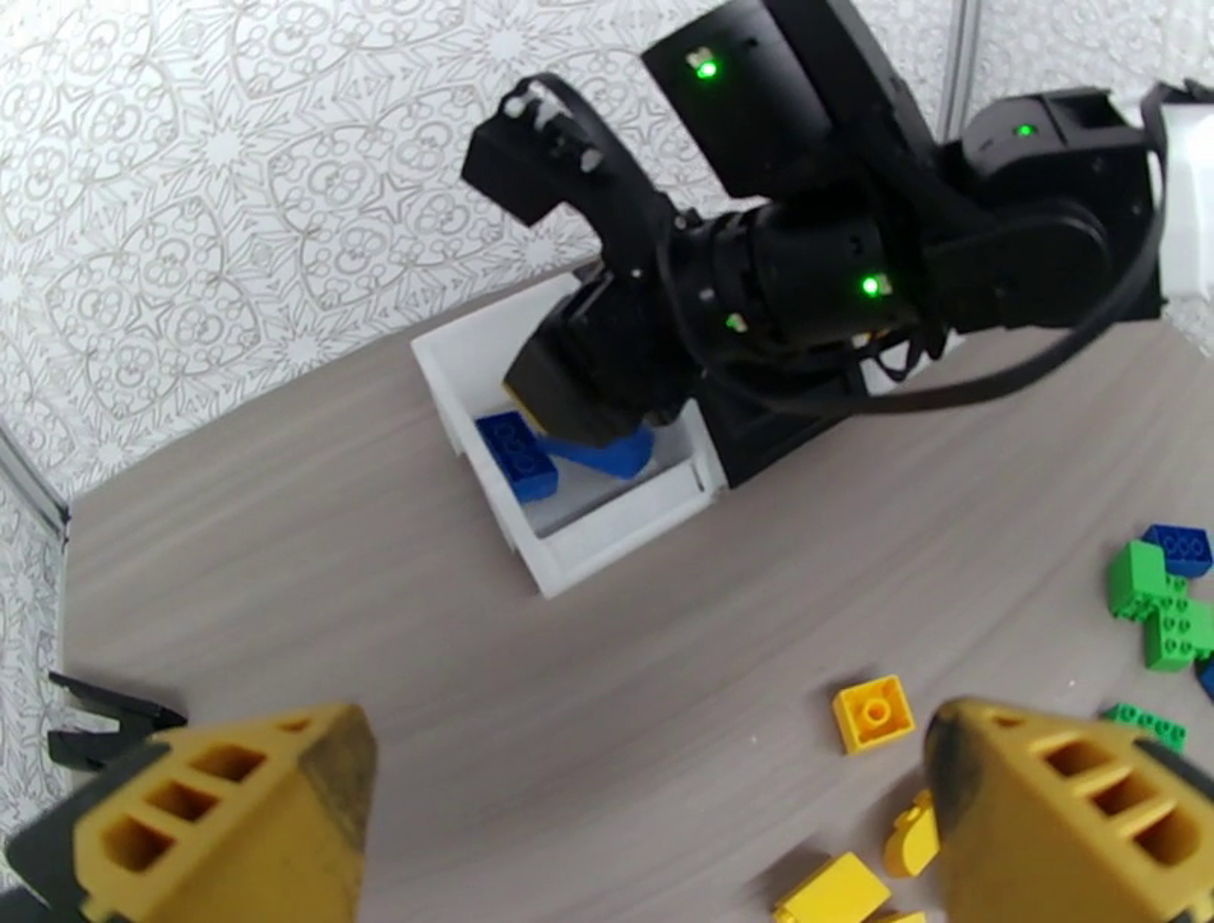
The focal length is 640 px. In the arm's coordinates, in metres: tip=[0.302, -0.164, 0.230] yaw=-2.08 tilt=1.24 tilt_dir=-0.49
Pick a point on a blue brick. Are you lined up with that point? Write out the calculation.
Blue brick: at (528, 469)
Where the gripper would land if lowered straight down: (664, 862)
Gap right in the image ≈ -0.077 m
Gap up in the image ≈ 0.228 m
Image right, in the arm's axes = (cos(yaw), sin(yaw)) = (cos(-2.08), sin(-2.08)) = (-0.487, -0.873)
Image up, in the arm's axes = (-sin(yaw), cos(yaw)) = (0.873, -0.487)
Move = gap right × image right + gap up × image up = -0.077 × (-0.487, -0.873) + 0.228 × (0.873, -0.487) = (0.237, -0.044) m
New position = tip + move = (0.302, -0.164) + (0.237, -0.044) = (0.539, -0.208) m
Distance to move = √(0.237² + (-0.044)²) = 0.241 m
Lined up (within 0.02 m)? 0.241 ≥ 0.02, so no
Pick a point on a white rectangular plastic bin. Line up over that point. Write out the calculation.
White rectangular plastic bin: at (597, 516)
Where the gripper would land if lowered straight down: (664, 862)
Gap right in the image ≈ -0.031 m
Gap up in the image ≈ 0.175 m
Image right, in the arm's axes = (cos(yaw), sin(yaw)) = (cos(-2.08), sin(-2.08)) = (-0.487, -0.873)
Image up, in the arm's axes = (-sin(yaw), cos(yaw)) = (0.873, -0.487)
Move = gap right × image right + gap up × image up = -0.031 × (-0.487, -0.873) + 0.175 × (0.873, -0.487) = (0.168, -0.058) m
New position = tip + move = (0.302, -0.164) + (0.168, -0.058) = (0.470, -0.222) m
Distance to move = √(0.168² + (-0.058)²) = 0.178 m
Lined up to begin with (within 0.02 m)? 0.178 ≥ 0.02, so no
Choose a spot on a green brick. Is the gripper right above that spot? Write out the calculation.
Green brick: at (1140, 588)
Where the gripper would land if lowered straight down: (664, 862)
Gap right in the image ≈ 0.299 m
Gap up in the image ≈ 0.100 m
Image right, in the arm's axes = (cos(yaw), sin(yaw)) = (cos(-2.08), sin(-2.08)) = (-0.487, -0.873)
Image up, in the arm's axes = (-sin(yaw), cos(yaw)) = (0.873, -0.487)
Move = gap right × image right + gap up × image up = 0.299 × (-0.487, -0.873) + 0.100 × (0.873, -0.487) = (-0.058, -0.310) m
New position = tip + move = (0.302, -0.164) + (-0.058, -0.310) = (0.244, -0.474) m
Distance to move = √((-0.058)² + (-0.310)²) = 0.315 m
Lined up (within 0.02 m)? 0.315 ≥ 0.02, so no
